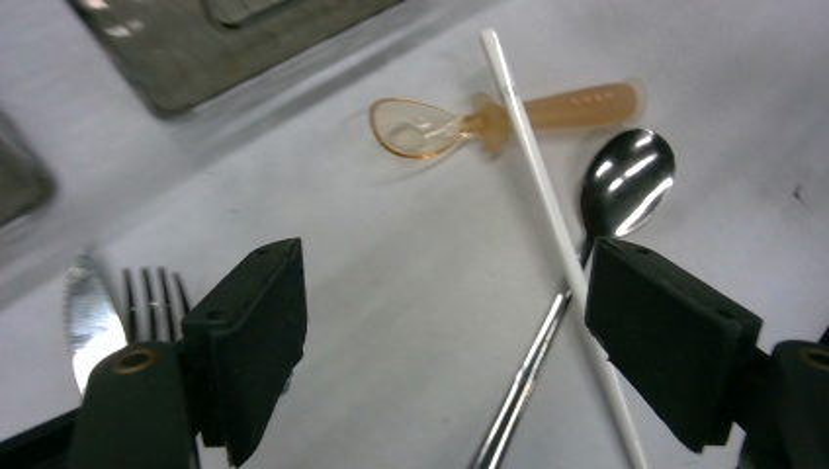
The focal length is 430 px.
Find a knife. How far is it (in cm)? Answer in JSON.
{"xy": [87, 327], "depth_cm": 13.9}
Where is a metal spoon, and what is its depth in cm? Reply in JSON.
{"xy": [624, 184], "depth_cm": 17.8}
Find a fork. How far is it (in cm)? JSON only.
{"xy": [151, 294], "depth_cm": 14.9}
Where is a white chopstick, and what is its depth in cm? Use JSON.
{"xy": [548, 206], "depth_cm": 18.7}
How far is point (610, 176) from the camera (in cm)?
17.8
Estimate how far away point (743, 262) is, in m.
0.19
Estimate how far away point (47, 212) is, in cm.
15.2
